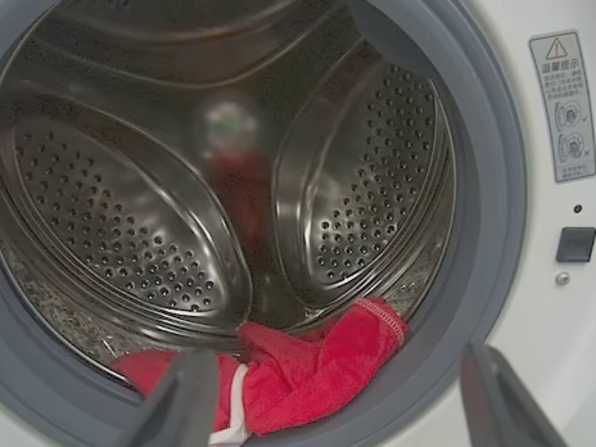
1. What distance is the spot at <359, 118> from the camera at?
I'd say 65.1 cm.
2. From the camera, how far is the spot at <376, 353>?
About 41.8 cm from the camera.
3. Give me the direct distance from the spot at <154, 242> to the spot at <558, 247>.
Looks like 47.3 cm.
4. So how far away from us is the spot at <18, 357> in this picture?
35.2 cm, roughly.
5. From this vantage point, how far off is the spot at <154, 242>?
The depth is 71.4 cm.
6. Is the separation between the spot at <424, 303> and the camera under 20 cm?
no
